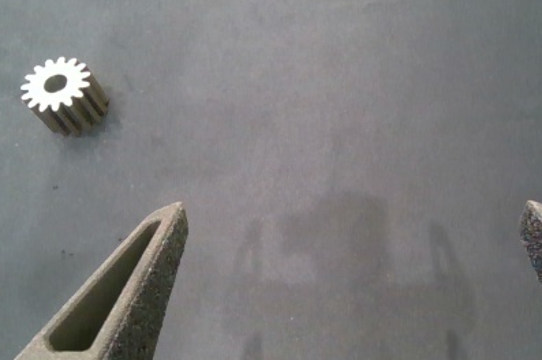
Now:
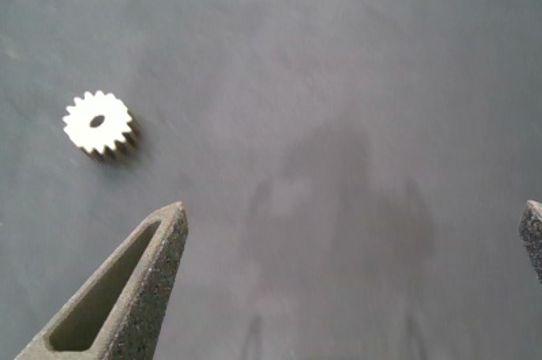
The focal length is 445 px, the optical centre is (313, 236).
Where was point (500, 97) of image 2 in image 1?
[494, 30]
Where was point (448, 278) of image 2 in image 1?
[467, 215]
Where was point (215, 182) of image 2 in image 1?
[190, 141]
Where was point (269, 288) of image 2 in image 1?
[259, 245]
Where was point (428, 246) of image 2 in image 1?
[438, 183]
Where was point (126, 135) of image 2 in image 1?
[92, 104]
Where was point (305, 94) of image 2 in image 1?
[283, 48]
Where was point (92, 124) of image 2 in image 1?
[51, 89]
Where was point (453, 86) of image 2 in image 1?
[442, 25]
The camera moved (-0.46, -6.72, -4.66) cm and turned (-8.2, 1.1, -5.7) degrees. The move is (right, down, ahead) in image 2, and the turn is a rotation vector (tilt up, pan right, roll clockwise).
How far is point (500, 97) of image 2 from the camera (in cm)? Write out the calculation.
Same point in image 1: (494, 30)
Lens distortion: small
Corrected for the turn = (494, 30) rotated by (8.2, -1.1, 5.7) degrees = (522, -30)
Disparity in y = -30 - 97 = -127 px
Pixels from centre = -30 - 236 = -266 px
Depth = (focal length · move down - pixels from centre · move ahead) / disparity = (445 · (-6.72) - (-266) · (-4.66)) / (-127) = (-2990.4 - 1239.56) / (-127) = -4229.96 / (-127) = 33.3 cm
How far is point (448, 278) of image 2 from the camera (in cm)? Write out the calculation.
Same point in image 1: (467, 215)
Lens distortion: small
Corrected for the turn = (467, 215) rotated by (8.2, -1.1, 5.7) degrees = (464, 166)
Disparity in y = 166 - 278 = -112 px
Pixels from centre = 166 - 236 = -70 px
Depth = (focal length · move down - pixels from centre · move ahead) / disparity = (445 · (-6.72) - (-70) · (-4.66)) / (-112) = (-2990.4 - 326.2) / (-112) = -3316.6 / (-112) = 29.6 cm
